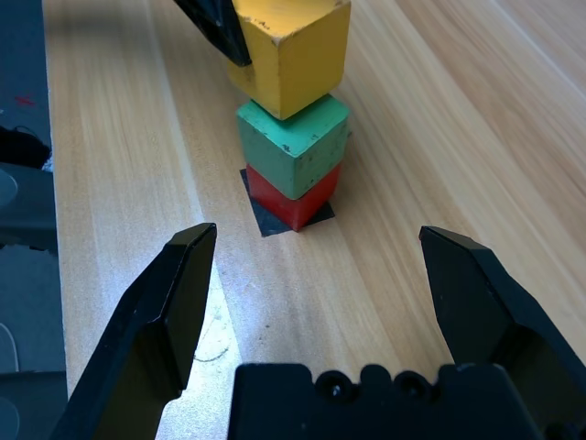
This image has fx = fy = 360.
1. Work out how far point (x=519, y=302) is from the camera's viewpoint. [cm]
8.4cm
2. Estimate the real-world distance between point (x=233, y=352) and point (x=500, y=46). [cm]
32.1cm
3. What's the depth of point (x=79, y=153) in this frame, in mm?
254mm
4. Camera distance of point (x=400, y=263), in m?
0.215m
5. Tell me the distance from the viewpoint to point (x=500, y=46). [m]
0.302m
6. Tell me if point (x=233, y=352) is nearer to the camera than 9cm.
No
